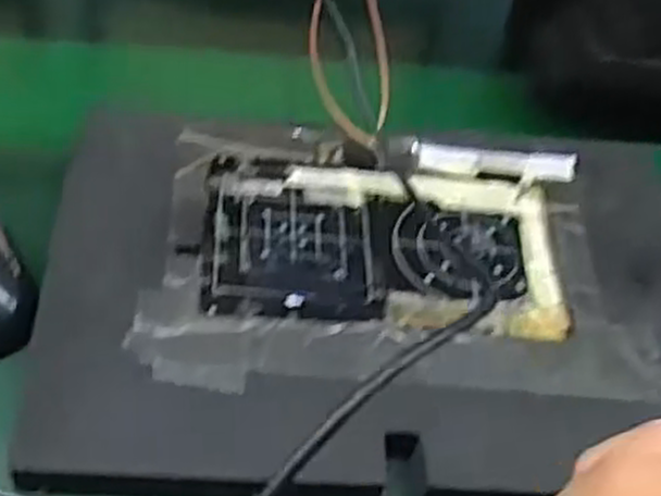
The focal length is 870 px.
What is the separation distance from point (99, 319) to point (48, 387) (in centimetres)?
4.9

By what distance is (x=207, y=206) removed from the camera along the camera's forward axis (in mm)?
524

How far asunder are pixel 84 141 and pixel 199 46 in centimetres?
35.2

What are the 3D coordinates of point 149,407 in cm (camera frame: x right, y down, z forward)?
(-9.1, 8.1, 43.1)

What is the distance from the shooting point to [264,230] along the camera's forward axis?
1.707 ft

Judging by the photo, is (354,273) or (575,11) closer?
(354,273)

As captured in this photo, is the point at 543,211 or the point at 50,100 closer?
the point at 543,211

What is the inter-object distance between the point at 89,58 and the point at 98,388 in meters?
0.54

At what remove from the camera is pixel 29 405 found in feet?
1.37

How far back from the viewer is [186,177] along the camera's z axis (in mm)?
536

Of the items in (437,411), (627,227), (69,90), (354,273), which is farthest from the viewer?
(69,90)

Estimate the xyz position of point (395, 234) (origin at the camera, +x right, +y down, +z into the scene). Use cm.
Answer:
(3.9, -0.8, 53.3)

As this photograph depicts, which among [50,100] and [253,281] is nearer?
[253,281]

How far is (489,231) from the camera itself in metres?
0.54

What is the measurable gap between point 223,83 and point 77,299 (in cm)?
46.6

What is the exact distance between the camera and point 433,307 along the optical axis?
0.50 metres

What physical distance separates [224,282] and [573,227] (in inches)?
8.76

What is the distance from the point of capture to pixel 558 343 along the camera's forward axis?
1.630 feet

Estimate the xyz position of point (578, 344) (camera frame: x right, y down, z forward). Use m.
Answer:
(0.138, 0.054, 0.497)

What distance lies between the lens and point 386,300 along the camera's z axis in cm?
49.9

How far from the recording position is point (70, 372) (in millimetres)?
433

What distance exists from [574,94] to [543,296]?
0.19m

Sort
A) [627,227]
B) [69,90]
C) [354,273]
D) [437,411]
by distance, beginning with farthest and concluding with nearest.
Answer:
1. [69,90]
2. [627,227]
3. [354,273]
4. [437,411]
